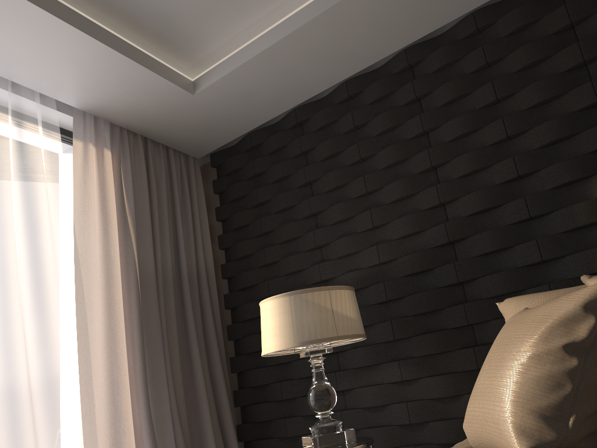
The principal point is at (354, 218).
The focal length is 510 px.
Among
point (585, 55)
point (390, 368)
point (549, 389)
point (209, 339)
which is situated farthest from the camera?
point (209, 339)

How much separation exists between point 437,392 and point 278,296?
35.3 inches

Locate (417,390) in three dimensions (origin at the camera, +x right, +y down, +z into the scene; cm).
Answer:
(30, 83, 249)

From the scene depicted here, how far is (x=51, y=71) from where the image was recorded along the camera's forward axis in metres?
2.48

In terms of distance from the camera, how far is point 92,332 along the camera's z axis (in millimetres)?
2532

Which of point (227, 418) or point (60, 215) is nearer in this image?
point (60, 215)

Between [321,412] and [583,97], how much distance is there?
69.2 inches

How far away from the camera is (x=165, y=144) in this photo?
3370 millimetres

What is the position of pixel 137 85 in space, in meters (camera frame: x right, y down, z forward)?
(-1.15, -0.70, 2.71)

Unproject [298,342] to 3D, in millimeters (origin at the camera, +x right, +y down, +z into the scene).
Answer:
(-227, 494, 2046)

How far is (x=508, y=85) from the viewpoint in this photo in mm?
2427

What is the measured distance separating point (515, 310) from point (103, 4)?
224cm

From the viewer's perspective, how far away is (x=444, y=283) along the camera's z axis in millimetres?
2473

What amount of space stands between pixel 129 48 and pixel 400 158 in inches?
57.3

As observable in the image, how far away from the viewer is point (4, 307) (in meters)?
2.22

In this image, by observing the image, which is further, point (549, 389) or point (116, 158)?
point (116, 158)

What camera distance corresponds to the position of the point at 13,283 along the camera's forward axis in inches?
89.0

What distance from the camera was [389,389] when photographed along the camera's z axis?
2.57m

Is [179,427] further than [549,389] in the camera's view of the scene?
Yes

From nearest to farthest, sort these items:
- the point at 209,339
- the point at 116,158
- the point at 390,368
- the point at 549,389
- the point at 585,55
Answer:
the point at 549,389 < the point at 585,55 < the point at 390,368 < the point at 116,158 < the point at 209,339

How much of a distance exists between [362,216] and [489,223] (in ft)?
2.30

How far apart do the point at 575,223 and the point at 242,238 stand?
204cm

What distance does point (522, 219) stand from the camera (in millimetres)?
2294
